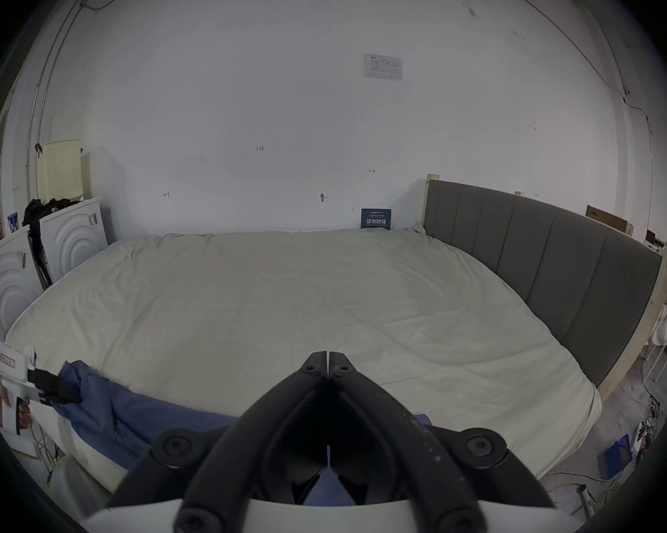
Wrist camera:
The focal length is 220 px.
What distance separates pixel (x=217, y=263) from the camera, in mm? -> It's about 748 mm away.
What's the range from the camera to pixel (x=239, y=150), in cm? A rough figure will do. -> I'd say 102 cm.
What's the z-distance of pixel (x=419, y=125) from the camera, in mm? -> The camera is 1022 mm from pixel (x=419, y=125).
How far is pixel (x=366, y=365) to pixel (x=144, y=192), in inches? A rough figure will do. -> Best guess: 63 in.
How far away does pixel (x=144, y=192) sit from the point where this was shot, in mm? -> About 1025 mm.
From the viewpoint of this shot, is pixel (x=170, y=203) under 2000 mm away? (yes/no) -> Yes.
